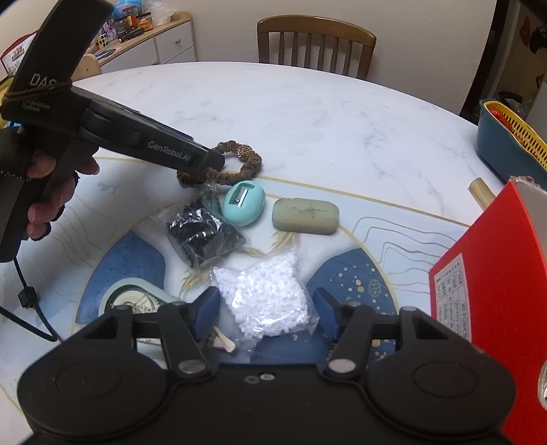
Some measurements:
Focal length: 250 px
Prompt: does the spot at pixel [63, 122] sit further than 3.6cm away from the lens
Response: yes

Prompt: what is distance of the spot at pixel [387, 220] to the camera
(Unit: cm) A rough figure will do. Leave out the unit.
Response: 21

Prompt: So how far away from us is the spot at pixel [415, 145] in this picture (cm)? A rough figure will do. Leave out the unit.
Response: 27

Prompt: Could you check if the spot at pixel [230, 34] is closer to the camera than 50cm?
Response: no

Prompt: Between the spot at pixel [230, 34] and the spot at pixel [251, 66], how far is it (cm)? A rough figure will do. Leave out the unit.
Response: 74

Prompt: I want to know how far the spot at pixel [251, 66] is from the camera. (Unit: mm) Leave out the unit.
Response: 395

